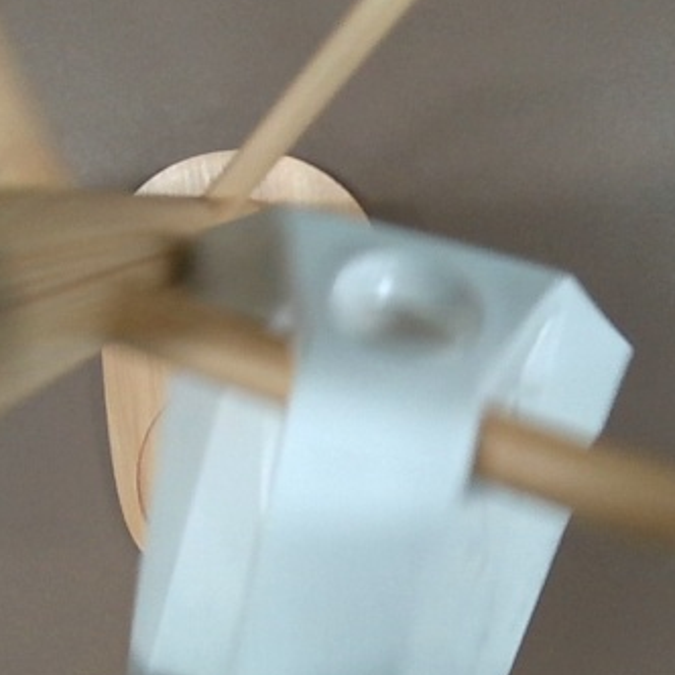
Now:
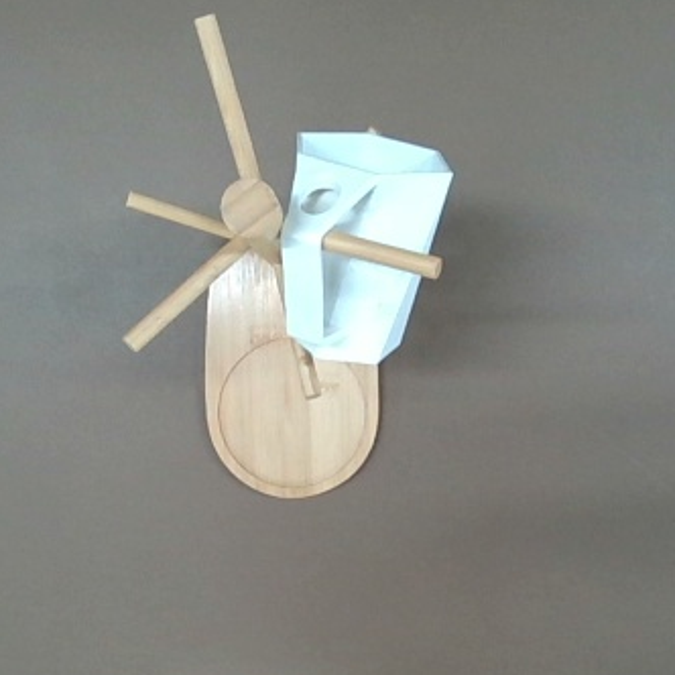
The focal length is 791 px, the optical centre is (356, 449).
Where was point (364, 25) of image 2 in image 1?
out of view
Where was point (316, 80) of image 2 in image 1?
out of view
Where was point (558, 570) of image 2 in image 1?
out of view
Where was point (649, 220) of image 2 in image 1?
out of view
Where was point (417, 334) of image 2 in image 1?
hidden
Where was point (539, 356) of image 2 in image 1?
[669, 370]
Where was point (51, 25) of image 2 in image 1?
out of view
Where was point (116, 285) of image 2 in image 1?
out of view
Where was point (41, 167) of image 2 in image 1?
out of view
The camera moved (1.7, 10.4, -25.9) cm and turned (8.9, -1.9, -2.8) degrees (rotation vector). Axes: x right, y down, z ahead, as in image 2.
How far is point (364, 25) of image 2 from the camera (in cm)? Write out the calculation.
Match in image 1: out of view, so can't triangulate
Estimated depth ≈ 59.9 cm
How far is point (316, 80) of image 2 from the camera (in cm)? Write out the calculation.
Match in image 1: out of view, so can't triangulate
Estimated depth ≈ 60.4 cm
